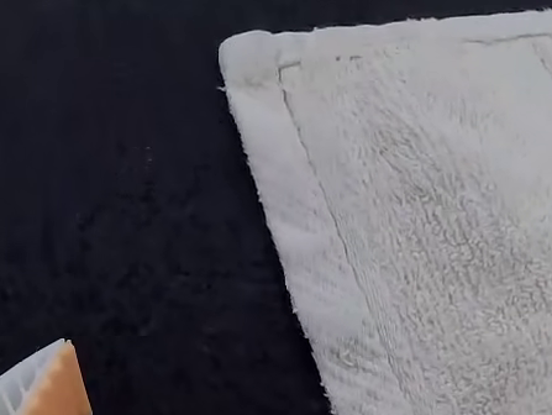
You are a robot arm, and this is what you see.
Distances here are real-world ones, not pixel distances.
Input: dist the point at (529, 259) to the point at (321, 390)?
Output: Approx. 5.2cm
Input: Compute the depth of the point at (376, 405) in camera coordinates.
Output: Approx. 12.2cm
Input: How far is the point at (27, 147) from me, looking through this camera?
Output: Approx. 15.2cm
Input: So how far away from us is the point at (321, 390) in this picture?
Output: Approx. 12.4cm
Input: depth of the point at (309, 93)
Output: Approx. 15.8cm
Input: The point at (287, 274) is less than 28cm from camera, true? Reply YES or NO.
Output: YES
